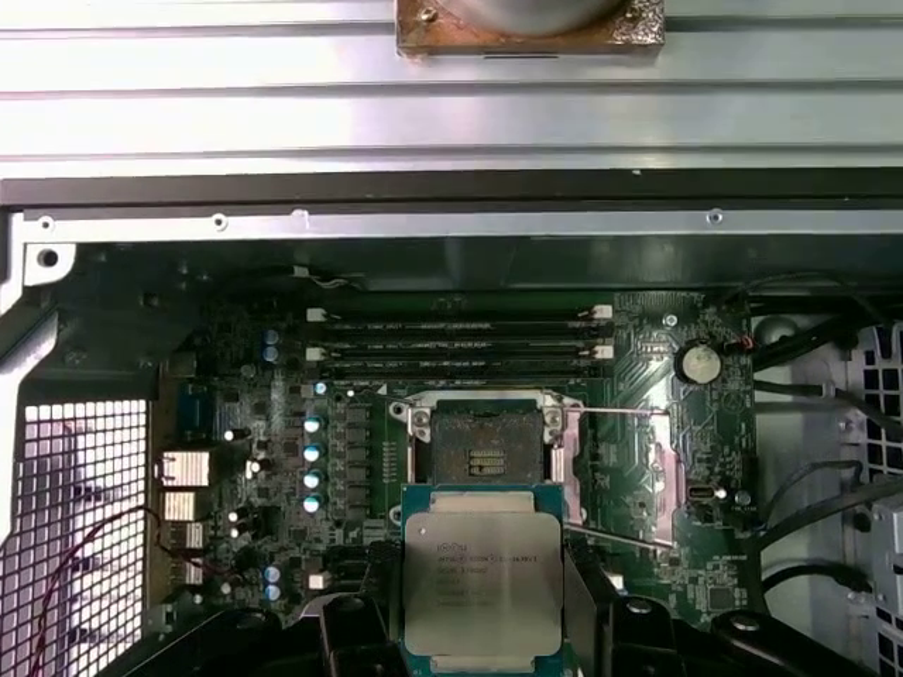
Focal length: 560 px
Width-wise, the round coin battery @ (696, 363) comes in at 2.5cm.
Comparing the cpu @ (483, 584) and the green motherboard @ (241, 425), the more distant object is the green motherboard.
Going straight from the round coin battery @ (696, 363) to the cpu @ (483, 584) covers 19.5cm.
